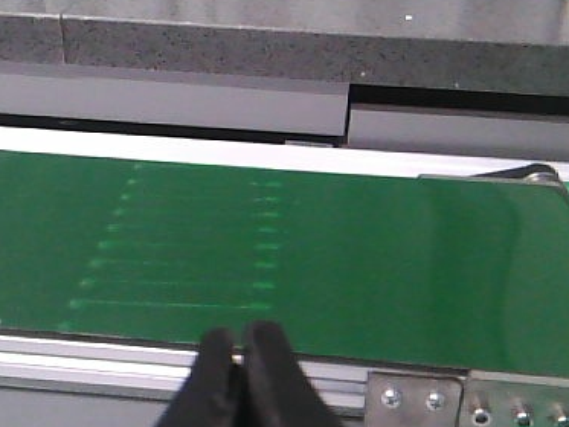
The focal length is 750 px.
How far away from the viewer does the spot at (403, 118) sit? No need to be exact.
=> 59 centimeters.
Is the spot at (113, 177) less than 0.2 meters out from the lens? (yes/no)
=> No.
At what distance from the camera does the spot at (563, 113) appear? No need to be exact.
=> 59 centimeters.
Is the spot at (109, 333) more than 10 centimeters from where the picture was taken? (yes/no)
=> Yes.
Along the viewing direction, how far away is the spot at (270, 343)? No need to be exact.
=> 11 centimeters.
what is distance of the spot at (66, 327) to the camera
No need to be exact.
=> 29 centimeters.
